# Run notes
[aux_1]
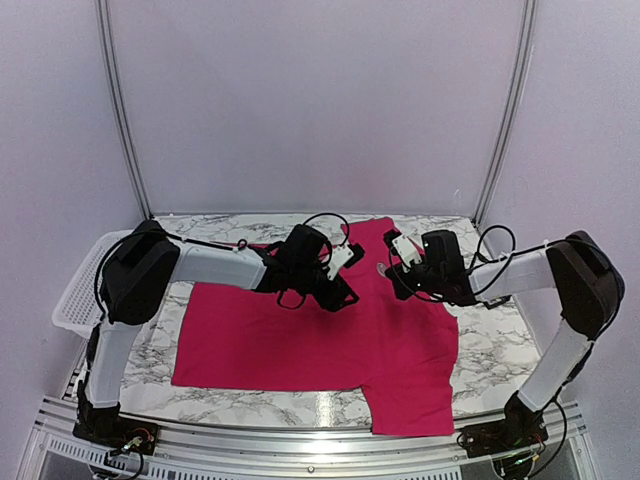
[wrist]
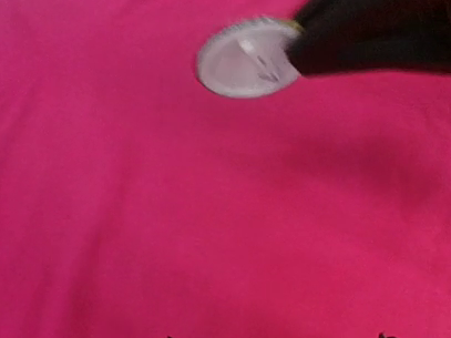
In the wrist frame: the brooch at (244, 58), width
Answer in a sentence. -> It measures about 1.2 inches.
